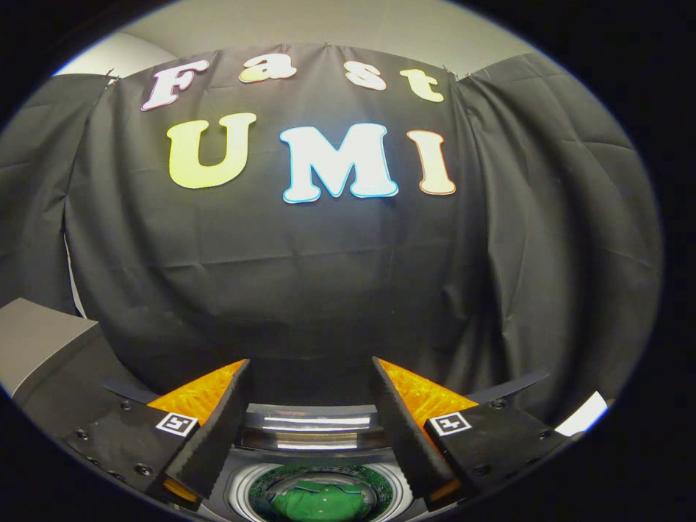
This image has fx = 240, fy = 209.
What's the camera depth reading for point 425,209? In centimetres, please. 80.4 cm.
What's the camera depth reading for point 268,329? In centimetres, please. 74.4 cm.
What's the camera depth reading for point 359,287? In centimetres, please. 78.7 cm.
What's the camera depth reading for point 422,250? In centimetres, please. 82.0 cm.
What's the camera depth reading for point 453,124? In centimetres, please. 80.8 cm.
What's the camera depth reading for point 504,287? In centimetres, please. 67.4 cm.
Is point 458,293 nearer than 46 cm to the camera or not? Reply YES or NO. NO.
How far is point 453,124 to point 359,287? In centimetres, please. 89.3 cm.
